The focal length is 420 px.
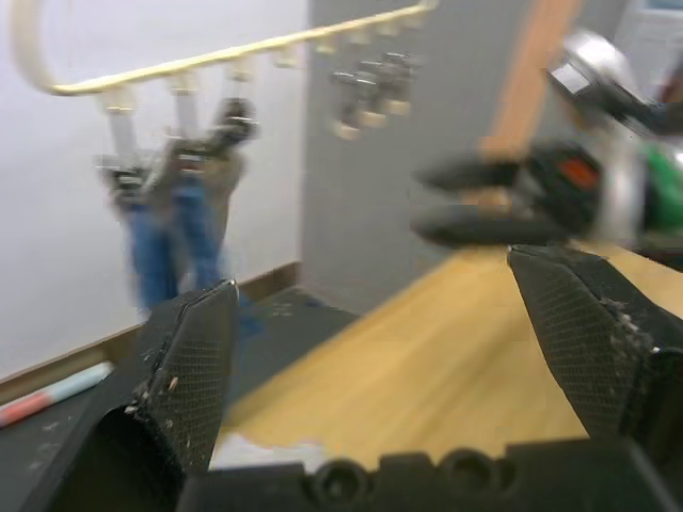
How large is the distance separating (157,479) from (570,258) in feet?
0.279

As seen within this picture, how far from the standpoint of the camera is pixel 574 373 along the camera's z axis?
8.0 cm

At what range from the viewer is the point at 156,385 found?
63mm

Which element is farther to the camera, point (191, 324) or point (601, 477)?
point (191, 324)

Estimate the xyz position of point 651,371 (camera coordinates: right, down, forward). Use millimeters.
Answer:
(44, 17, 61)

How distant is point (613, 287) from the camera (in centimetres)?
7.4

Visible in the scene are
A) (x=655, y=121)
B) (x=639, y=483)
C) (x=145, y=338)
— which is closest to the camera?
(x=639, y=483)

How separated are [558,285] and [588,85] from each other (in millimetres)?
177

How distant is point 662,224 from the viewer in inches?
8.62

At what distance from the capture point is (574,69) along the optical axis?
0.216 meters

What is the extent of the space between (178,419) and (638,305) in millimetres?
77

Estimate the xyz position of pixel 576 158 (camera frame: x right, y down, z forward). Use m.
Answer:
(0.124, -0.052, 0.224)

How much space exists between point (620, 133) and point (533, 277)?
0.165 m

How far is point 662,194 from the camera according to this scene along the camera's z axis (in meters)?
0.213

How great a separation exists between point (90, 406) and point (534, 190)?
23.1 centimetres

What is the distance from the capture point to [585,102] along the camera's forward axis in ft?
0.703

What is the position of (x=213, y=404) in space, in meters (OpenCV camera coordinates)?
(-0.026, 0.030, 0.085)

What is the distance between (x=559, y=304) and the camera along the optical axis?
84 millimetres

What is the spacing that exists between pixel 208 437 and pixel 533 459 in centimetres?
5.7

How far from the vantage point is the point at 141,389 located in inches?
2.43

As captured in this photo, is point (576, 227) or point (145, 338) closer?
point (145, 338)

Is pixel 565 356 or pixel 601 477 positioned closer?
pixel 601 477

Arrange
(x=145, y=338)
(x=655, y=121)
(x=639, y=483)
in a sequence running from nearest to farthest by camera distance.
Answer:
(x=639, y=483) < (x=145, y=338) < (x=655, y=121)
